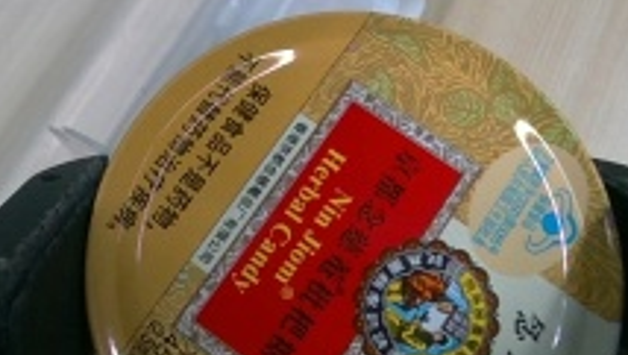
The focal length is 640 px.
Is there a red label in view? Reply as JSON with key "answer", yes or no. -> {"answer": "yes"}
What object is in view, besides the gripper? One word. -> tin
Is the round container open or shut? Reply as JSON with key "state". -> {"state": "shut"}
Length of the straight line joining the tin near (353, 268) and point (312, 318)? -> roughly 0.8 centimetres
